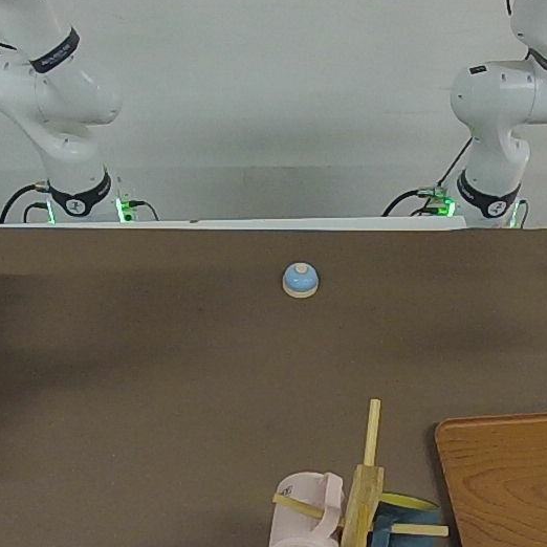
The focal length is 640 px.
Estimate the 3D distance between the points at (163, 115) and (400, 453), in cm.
121.0
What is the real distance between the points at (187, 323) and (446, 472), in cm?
49.2
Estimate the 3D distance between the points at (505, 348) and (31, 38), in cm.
90.6
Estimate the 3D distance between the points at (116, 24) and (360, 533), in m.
1.424
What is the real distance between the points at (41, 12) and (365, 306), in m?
0.691
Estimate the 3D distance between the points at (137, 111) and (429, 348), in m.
1.112
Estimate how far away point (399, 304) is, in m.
1.142
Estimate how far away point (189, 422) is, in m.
0.995
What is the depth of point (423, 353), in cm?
108.0
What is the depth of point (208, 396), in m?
1.023
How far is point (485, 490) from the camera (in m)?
0.930
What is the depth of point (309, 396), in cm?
102.8
